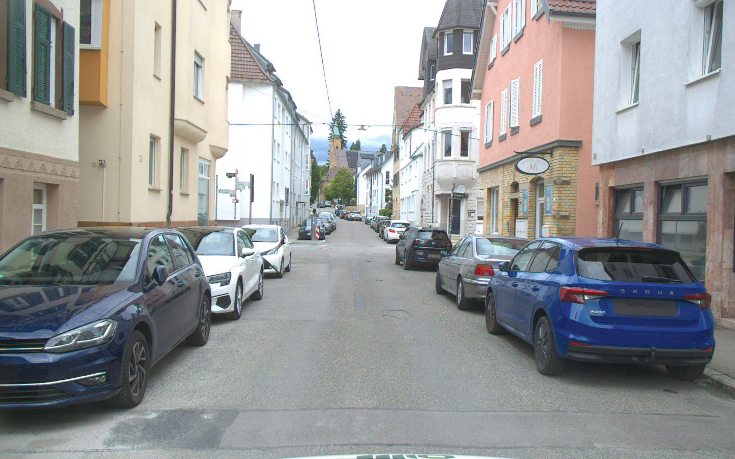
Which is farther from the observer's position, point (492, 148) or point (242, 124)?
point (242, 124)

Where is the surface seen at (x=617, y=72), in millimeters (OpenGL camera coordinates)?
(5355, 3214, -13553)

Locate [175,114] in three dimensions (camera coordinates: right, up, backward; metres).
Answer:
(-5.98, 3.22, -18.64)

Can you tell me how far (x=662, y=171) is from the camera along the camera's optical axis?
1175 centimetres

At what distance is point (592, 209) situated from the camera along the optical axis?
57.9 ft

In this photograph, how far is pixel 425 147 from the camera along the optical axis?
5135 cm

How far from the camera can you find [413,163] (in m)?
59.8

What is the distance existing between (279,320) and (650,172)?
7.76m

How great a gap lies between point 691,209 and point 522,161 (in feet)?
24.2

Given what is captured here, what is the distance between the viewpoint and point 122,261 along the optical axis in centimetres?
780

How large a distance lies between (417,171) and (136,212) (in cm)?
4207

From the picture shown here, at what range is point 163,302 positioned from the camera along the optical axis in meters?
5.90

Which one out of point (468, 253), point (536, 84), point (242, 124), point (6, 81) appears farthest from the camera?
point (242, 124)

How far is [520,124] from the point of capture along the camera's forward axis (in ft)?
71.0

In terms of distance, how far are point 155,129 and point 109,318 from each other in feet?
43.5

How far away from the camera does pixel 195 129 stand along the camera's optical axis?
2005cm

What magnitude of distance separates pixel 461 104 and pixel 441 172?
14.2ft

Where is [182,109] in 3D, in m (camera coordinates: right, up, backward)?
(-5.84, 3.38, -18.88)

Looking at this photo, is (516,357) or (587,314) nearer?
(587,314)

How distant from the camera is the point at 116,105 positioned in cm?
1543

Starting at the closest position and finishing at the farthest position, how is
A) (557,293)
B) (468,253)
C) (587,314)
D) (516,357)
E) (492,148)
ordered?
(587,314), (557,293), (516,357), (468,253), (492,148)

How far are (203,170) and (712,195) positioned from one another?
17782mm

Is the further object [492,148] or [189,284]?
[492,148]
